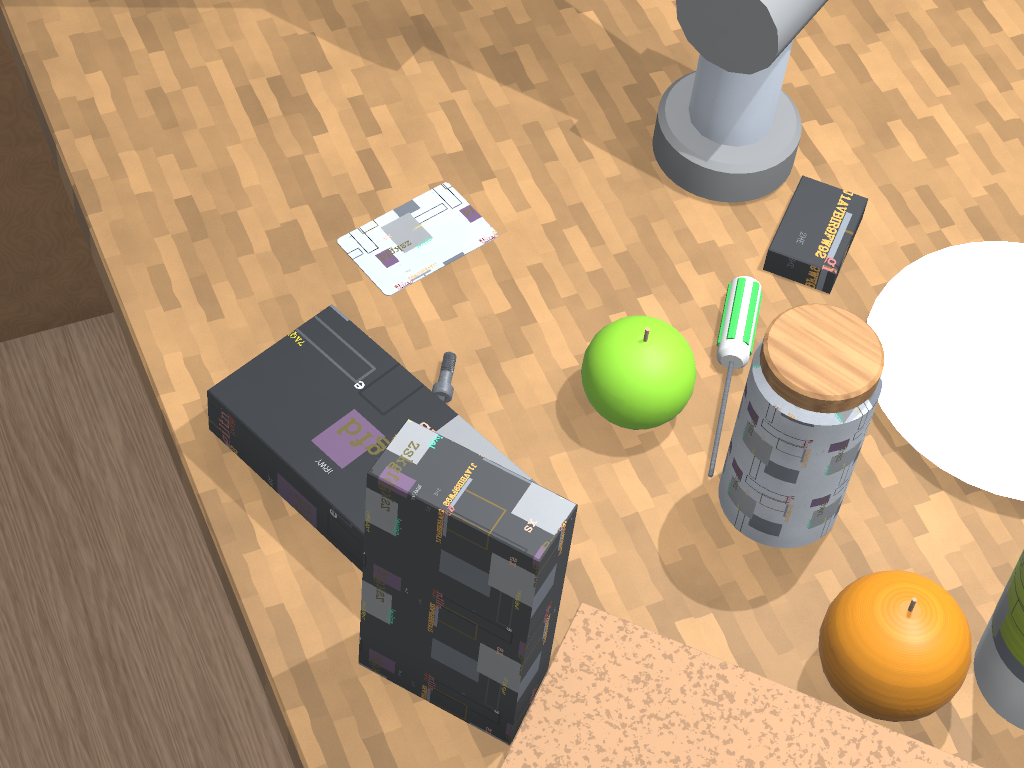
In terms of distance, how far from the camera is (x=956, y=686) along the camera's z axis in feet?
3.812

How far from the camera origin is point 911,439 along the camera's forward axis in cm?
129.4

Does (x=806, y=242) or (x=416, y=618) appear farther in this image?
(x=806, y=242)

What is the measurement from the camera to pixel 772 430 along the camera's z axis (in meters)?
1.175

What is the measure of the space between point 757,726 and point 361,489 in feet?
0.813

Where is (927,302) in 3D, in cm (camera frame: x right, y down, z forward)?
(25.3, -5.0, 136.1)

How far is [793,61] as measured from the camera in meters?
1.492

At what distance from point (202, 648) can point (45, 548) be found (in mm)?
177

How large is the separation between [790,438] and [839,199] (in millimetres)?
270

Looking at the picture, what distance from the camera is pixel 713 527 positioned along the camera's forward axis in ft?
4.145

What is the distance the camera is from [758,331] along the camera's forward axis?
1351 mm

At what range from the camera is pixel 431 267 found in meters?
1.360

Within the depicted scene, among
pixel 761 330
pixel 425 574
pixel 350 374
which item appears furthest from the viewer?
pixel 761 330

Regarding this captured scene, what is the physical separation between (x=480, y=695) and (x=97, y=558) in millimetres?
927

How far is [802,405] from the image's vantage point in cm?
115.2

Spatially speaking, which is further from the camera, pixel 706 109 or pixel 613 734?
pixel 706 109

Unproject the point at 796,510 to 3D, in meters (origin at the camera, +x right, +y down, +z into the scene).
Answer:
(0.155, 0.069, 1.221)
